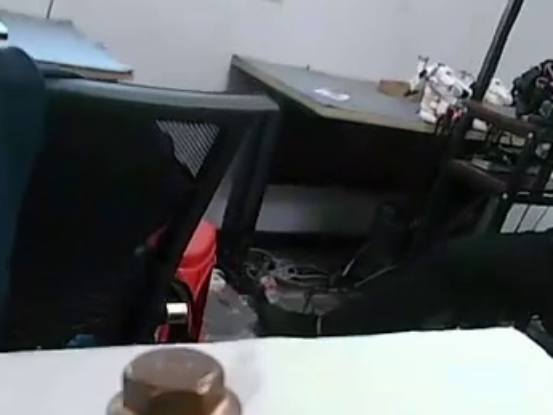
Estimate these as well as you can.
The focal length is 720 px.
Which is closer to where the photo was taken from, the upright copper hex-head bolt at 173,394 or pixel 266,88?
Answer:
The upright copper hex-head bolt at 173,394 sits closer.
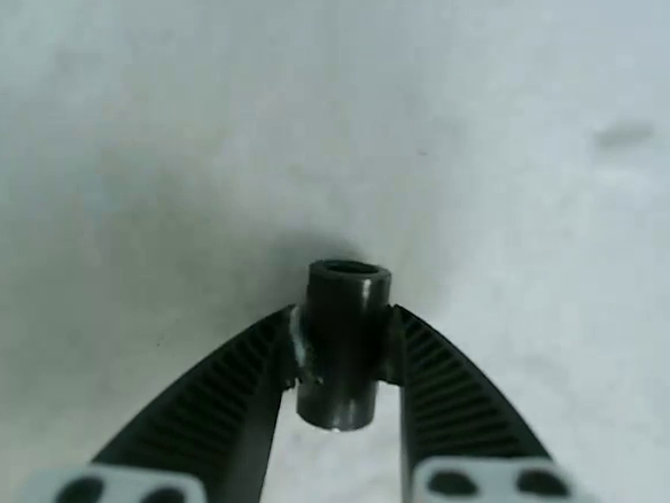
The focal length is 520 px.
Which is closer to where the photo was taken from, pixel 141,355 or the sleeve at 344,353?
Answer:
The sleeve at 344,353 sits closer.
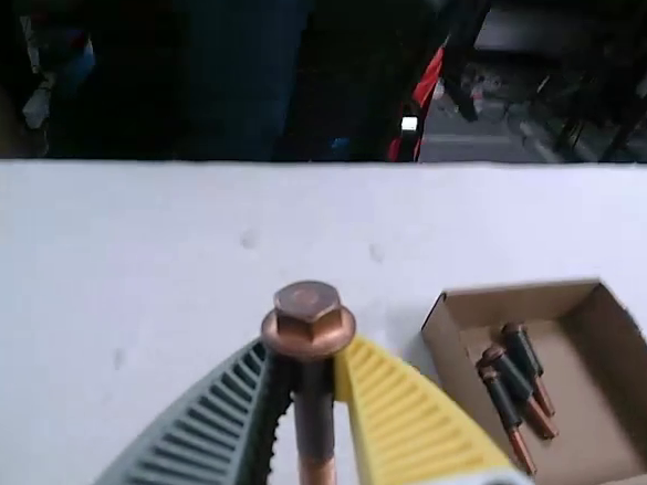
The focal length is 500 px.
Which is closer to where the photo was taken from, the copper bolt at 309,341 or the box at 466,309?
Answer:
The copper bolt sits closer.
